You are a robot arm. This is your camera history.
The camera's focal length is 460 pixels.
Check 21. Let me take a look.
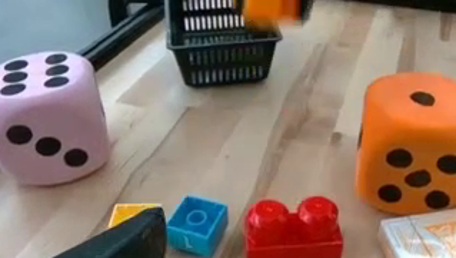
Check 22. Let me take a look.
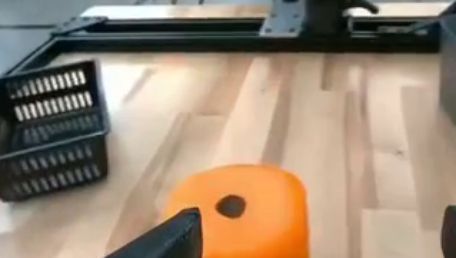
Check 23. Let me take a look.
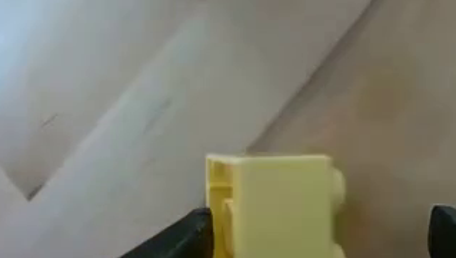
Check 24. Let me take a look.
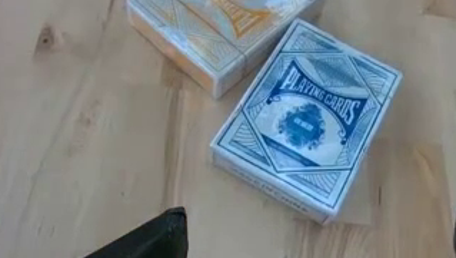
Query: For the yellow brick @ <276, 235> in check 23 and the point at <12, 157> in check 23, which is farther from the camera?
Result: The point at <12, 157> in check 23
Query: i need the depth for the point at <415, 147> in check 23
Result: Roughly 107 mm
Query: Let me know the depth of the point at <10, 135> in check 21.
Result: Roughly 345 mm
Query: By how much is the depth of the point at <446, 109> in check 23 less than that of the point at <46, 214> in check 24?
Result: 107 mm
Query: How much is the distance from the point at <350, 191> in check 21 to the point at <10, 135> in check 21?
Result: Roughly 252 mm
